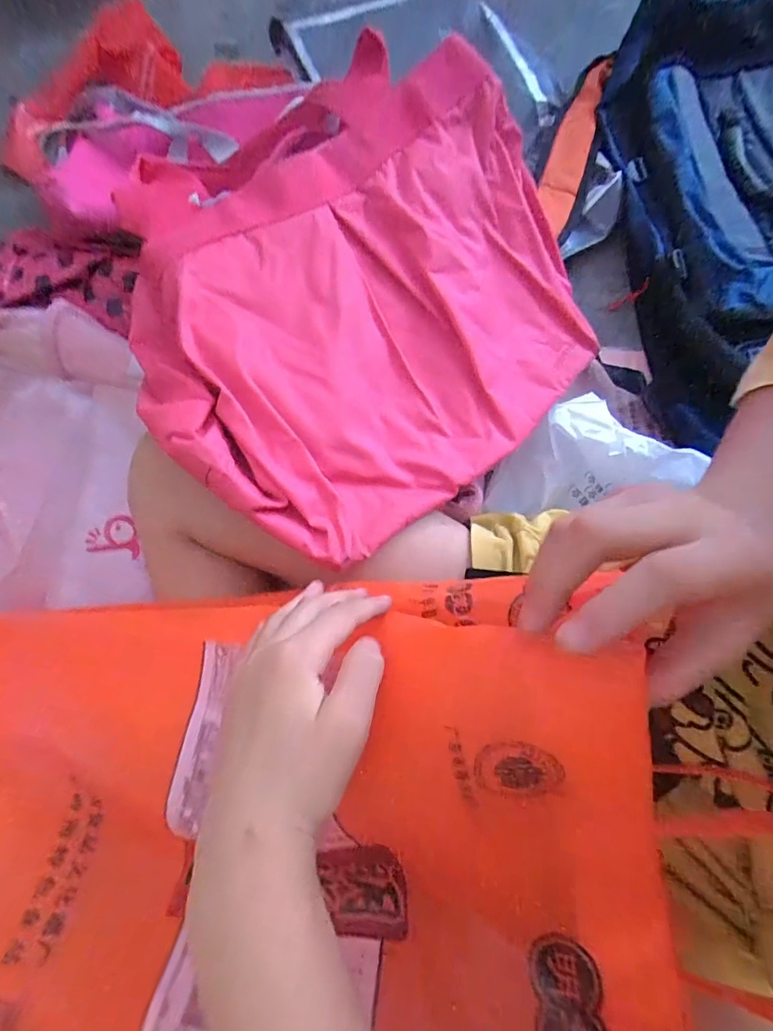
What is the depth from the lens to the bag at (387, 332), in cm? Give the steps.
Opposite edges: (152, 437), (535, 184)
Actual span across the view ≈ 37.4 cm
Span in the image = √((535 − 152)² + (437 − 184)²) = 459 px
Focal length ≈ 450 px
Distance from the camera = focal length × actual span ÷ span in the image = 450 × 37.4 ÷ 459 = 36.7 cm
